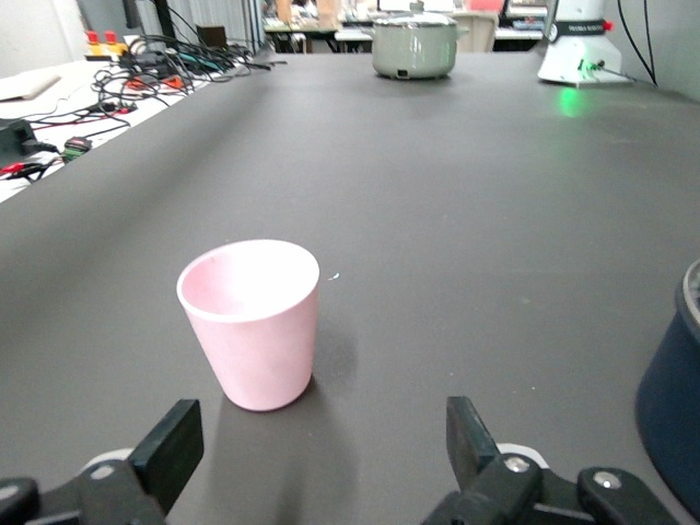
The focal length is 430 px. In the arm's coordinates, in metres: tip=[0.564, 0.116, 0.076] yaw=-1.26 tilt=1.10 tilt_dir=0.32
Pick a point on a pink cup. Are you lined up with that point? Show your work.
Pink cup: pixel (248, 292)
Where the gripper would land if lowered vertically: (337, 520)
Error right in the picture ≈ -0.057 m
Error up in the picture ≈ 0.115 m
Picture right, in the arm's axes = (cos(yaw), sin(yaw)) = (cos(-1.26), sin(-1.26)) = (0.306, -0.952)
Picture up, in the arm's axes = (-sin(yaw), cos(yaw)) = (0.952, 0.306)
Move = error right × picture right + error up × picture up = -0.057 × (0.306, -0.952) + 0.115 × (0.952, 0.306) = (0.092, 0.089) m
Goal = tip + move = (0.564, 0.116) + (0.092, 0.089) = (0.656, 0.205) m
Length of the move = √(0.092² + 0.089²) = 0.128 m
Lined up (within 0.02 m)? 0.128 ≥ 0.02, so no
